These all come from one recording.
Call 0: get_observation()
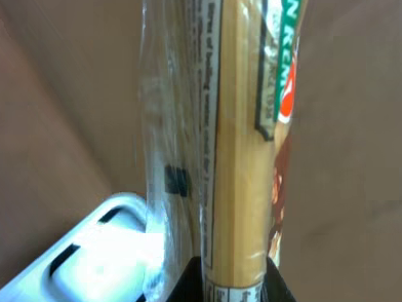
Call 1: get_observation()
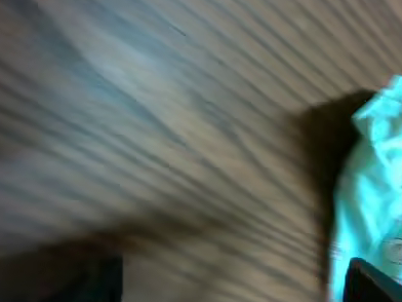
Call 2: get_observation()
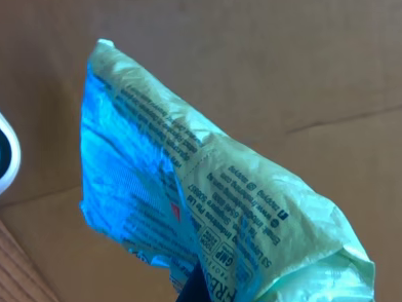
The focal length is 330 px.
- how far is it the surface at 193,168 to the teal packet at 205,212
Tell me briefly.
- Estimated: 12 mm.
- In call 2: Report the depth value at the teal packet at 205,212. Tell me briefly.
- 84 mm.
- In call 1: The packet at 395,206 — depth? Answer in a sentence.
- It's roughly 125 mm from the lens.
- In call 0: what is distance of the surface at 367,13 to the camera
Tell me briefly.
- Estimated at 222 mm.
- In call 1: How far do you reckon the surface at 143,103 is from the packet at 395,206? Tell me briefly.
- Approximately 103 mm.
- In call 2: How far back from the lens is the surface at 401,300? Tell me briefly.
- 273 mm, roughly.
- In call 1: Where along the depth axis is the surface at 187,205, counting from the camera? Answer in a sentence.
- The surface at 187,205 sits about 116 mm away.
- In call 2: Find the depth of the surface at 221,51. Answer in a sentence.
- It's 208 mm away.
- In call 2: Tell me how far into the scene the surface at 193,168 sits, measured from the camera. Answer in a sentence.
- The surface at 193,168 sits about 90 mm away.
